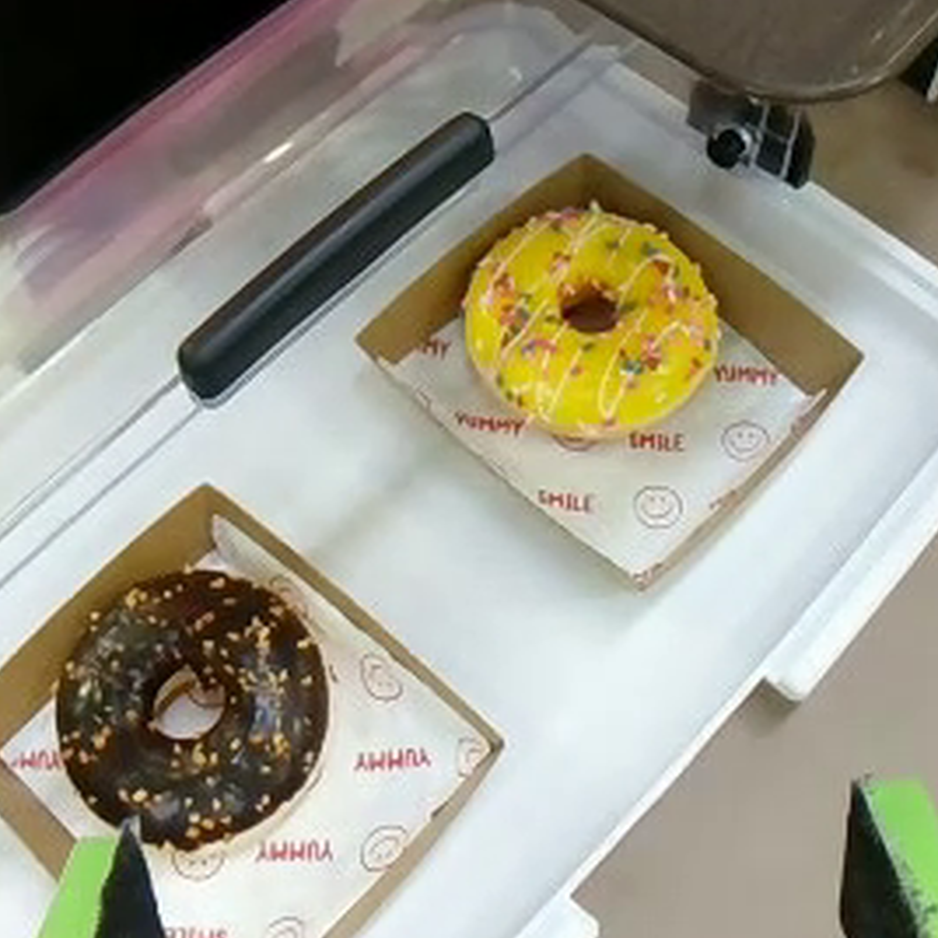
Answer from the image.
With an aperture of 50 mm, is the gripper too narrow for the yellow donut at (593, 327)?
Answer: Yes.
Relative to the photo, should the yellow donut at (593, 327) be pushed down or up so it arrives at the chocolate donut at (204, 789)?
Answer: Down.
If the robot picked up the chocolate donut at (204, 789), which horizontal direction would it need to carry it to reach the yellow donut at (593, 327)?
Answer: Right.
